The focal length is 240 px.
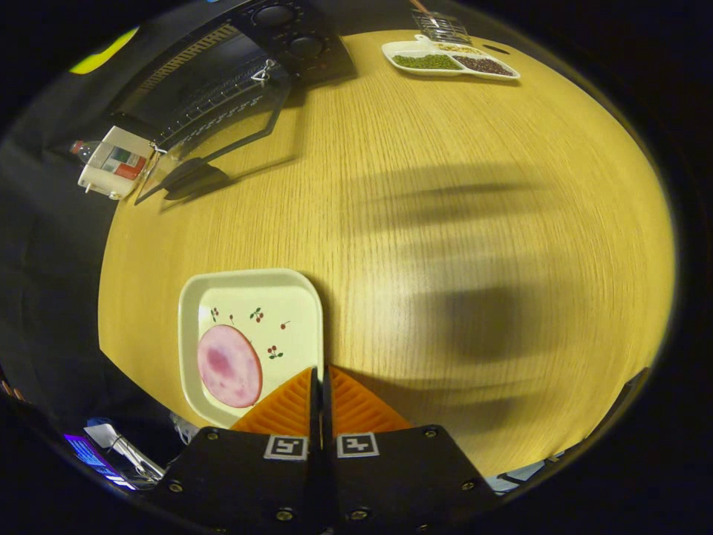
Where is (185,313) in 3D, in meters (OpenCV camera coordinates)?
(-0.148, 0.046, 0.166)

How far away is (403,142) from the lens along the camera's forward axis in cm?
16.1

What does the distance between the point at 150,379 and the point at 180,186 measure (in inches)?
11.73

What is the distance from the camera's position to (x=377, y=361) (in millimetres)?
135

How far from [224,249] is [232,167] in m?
0.111

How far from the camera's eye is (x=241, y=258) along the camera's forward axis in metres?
0.184

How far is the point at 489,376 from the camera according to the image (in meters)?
0.112

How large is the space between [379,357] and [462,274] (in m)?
0.075

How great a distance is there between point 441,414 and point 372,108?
0.280 m

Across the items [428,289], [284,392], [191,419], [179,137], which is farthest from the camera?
[179,137]

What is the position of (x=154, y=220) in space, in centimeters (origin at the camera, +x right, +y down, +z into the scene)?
(-30.0, -8.6, 25.8)

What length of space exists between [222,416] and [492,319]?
22.0 cm

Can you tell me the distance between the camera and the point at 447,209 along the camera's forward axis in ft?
0.464

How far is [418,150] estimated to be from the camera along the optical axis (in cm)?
15.5

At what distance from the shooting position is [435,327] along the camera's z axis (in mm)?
130

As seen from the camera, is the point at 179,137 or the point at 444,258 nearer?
the point at 444,258

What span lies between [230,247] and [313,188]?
3.73 inches

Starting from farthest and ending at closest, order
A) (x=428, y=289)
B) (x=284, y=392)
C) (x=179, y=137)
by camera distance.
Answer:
(x=179, y=137) > (x=428, y=289) > (x=284, y=392)

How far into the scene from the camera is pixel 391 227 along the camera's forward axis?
15.1cm

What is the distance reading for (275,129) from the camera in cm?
20.9

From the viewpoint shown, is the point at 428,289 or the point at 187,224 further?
the point at 187,224

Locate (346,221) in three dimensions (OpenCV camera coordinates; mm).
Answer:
(-6, -36, 162)

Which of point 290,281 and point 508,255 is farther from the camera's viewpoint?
point 290,281
